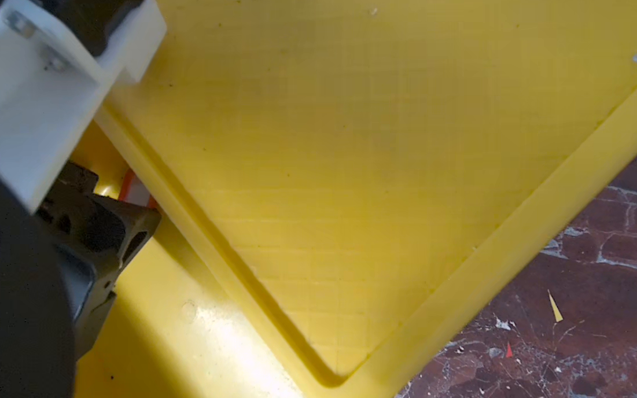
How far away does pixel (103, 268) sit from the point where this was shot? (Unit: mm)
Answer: 131 mm
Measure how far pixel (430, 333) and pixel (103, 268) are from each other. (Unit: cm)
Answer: 10.7 cm
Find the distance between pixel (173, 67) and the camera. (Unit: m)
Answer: 0.160 m
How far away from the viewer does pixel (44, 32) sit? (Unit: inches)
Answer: 4.3 in
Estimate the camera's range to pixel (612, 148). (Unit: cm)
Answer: 11.2 cm
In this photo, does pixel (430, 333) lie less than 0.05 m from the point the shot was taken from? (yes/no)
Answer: no
